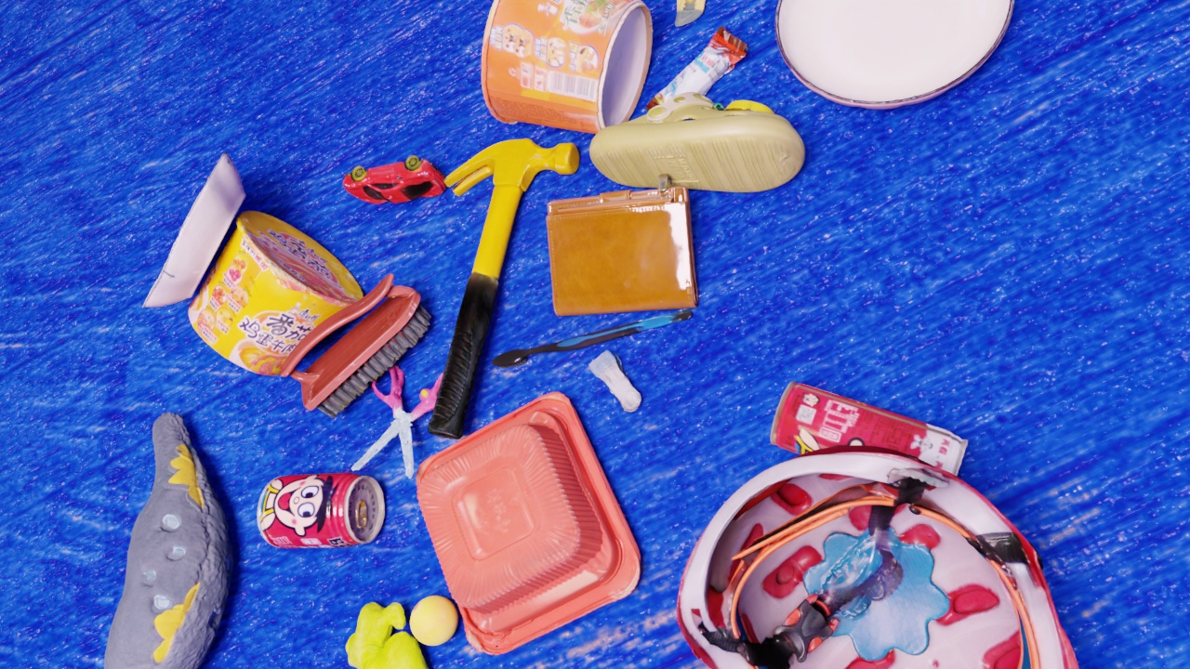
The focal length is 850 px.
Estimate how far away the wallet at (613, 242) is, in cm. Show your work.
Opposite edges: (548, 246), (693, 246)
Actual size parallel to the image plane ≈ 12.7 cm
Apparent size = 693 − 548 = 145 px
Distance = focal length × actual size ÷ apparent size = 850 × 12.7 ÷ 145 = 74.4 cm
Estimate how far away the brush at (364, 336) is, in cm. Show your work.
Opposite edges: (301, 386), (420, 299)
Actual size parallel to the image plane ≈ 13.9 cm
Apparent size = √((420 − 301)² + (386 − 299)²) = 147 px
Distance = focal length × actual size ÷ apparent size = 850 × 13.9 ÷ 147 = 80.4 cm
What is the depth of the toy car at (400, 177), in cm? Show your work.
Opposite edges: (346, 190), (440, 172)
Actual size parallel to the image plane ≈ 9.7 cm
Apparent size = √((440 − 346)² + (190 − 172)²) = 96 px
Distance = focal length × actual size ÷ apparent size = 850 × 9.7 ÷ 96 = 85.9 cm
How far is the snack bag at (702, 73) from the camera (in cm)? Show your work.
Opposite edges: (724, 28), (647, 110)
Actual size parallel to the image plane ≈ 10.5 cm
Apparent size = √((724 − 647)² + (110 − 28)²) = 112 px
Distance = focal length × actual size ÷ apparent size = 850 × 10.5 ÷ 112 = 79.7 cm
